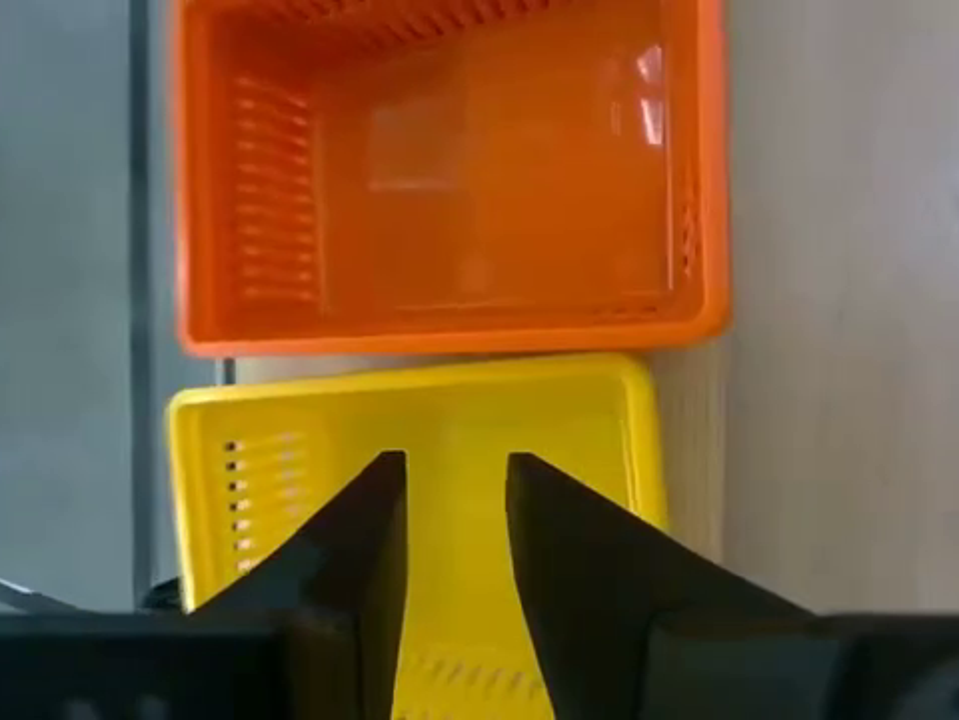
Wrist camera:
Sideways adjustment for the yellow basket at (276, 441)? 6.4 centimeters left
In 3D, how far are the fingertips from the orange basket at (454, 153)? 20.4 centimeters
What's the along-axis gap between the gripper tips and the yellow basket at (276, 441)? 15.5 centimeters
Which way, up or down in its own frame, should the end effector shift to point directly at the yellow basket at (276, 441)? down
